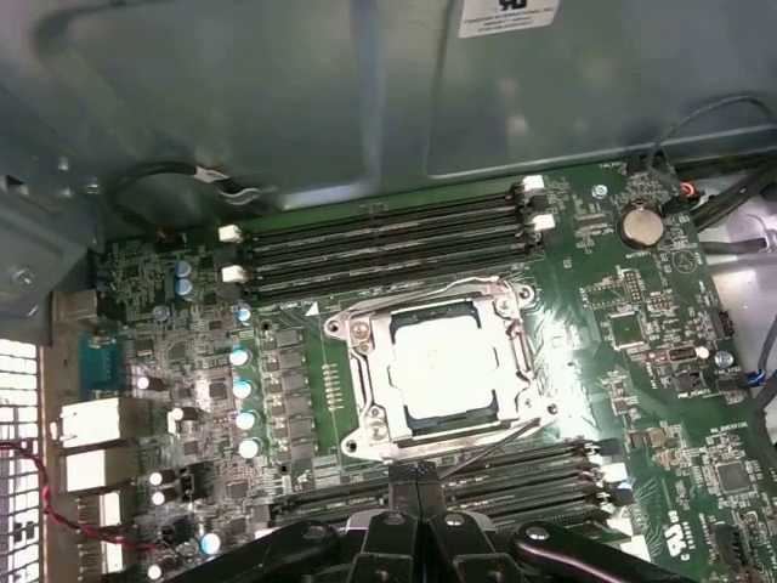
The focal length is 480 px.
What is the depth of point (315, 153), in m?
0.20
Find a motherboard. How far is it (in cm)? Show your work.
Location: (284, 355)
Edges: (81, 371), (747, 371)
Apparent size = 747 - 81 = 666 px
Real size ~ 30.9 cm
Depth = focal length * real size / apparent size = 480 * 30.9 / 666 = 22.3 cm
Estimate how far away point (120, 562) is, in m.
0.19
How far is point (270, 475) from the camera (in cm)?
21.6
